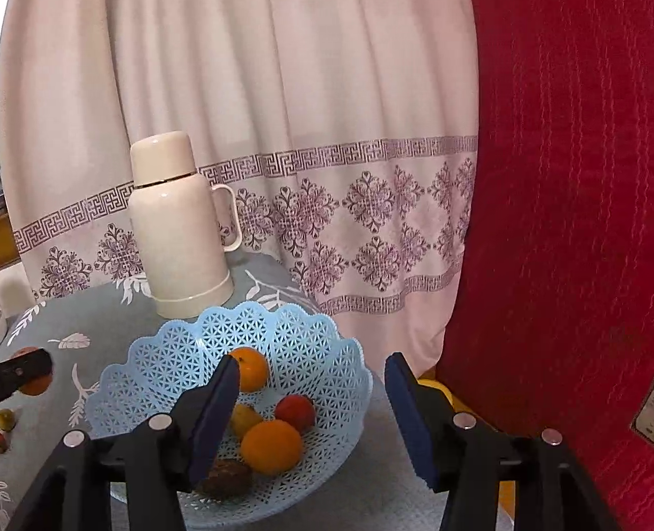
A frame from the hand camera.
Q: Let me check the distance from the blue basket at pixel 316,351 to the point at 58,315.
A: 493 mm
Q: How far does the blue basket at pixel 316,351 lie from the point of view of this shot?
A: 258 mm
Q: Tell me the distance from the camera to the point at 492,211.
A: 887 mm
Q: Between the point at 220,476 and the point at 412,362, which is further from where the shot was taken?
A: The point at 412,362
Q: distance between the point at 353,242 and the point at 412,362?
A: 524 mm
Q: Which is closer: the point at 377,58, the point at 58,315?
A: The point at 58,315
